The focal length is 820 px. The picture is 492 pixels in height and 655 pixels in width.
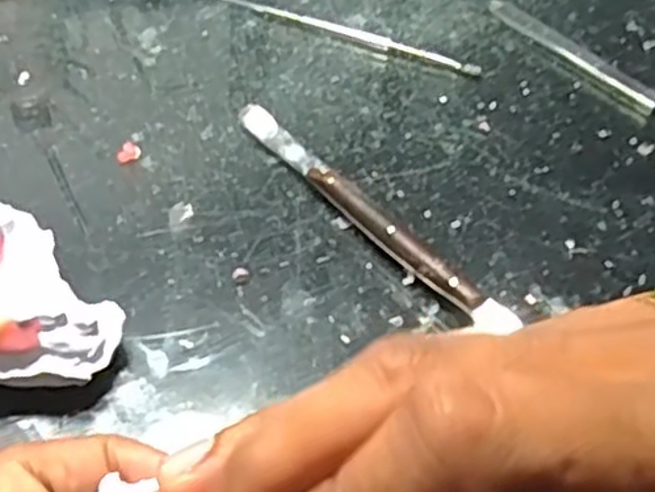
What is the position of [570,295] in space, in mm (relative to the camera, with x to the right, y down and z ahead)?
(90, 19, 304)

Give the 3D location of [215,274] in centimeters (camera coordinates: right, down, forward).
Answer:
(-4.1, 1.1, 30.2)

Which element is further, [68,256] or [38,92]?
[38,92]

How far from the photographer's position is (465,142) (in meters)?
0.357

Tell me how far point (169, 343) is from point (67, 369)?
40 mm

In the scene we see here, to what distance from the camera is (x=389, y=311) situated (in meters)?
0.296

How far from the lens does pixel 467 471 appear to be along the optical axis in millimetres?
113

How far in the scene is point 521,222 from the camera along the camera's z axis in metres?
0.328

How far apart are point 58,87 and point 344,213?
14.7 cm

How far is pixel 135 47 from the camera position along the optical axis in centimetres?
38.6

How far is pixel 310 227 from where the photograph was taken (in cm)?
32.0

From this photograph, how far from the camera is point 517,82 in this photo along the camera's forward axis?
0.387 m

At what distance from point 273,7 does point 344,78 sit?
0.201 ft

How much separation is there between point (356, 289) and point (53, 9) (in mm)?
221

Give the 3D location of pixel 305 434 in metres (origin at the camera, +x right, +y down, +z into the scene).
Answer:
(-0.004, 0.032, 0.137)

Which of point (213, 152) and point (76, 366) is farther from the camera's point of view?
point (213, 152)

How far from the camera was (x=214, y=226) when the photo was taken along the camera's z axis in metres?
0.318

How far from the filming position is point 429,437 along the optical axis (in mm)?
114

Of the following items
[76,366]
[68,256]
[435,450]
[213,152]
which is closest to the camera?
[435,450]

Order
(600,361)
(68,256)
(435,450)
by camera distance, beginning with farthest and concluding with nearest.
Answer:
(68,256) > (600,361) > (435,450)

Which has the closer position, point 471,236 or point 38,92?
point 471,236

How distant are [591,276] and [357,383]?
0.199 m

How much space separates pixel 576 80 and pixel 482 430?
31.0 cm
